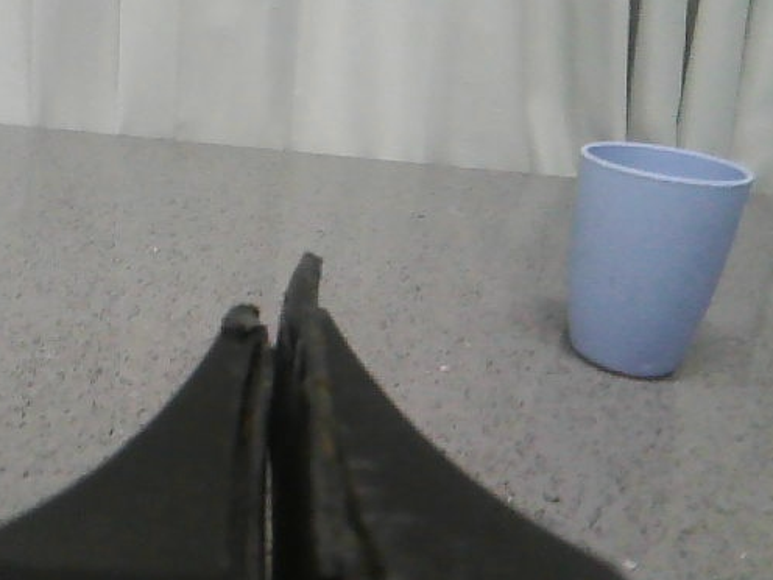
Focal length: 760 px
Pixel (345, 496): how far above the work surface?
6 in
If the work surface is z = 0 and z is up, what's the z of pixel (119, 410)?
0 in
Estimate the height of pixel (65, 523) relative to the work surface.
6 in
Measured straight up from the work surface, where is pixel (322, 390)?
5 in
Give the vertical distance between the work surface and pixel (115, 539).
6 in
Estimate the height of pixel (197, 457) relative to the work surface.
5 in
